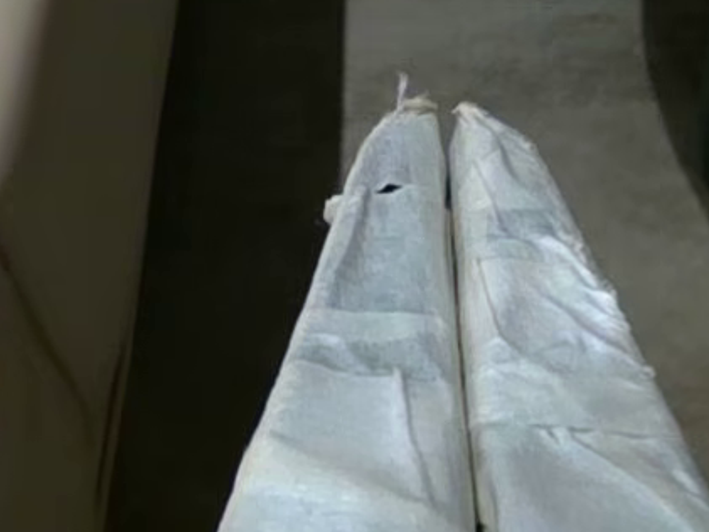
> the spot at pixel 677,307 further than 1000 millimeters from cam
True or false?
False
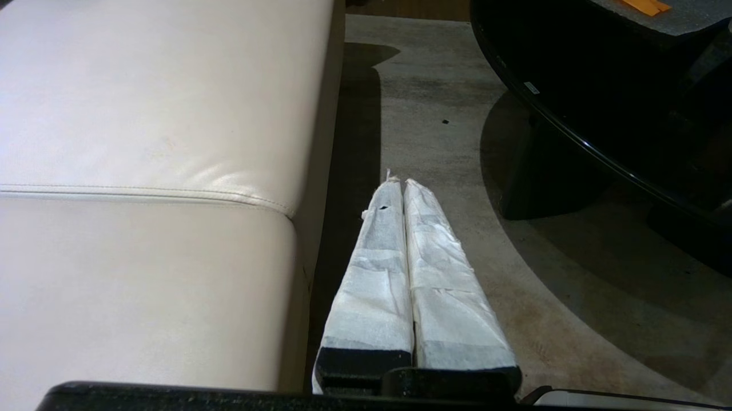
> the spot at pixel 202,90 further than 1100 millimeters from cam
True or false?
False
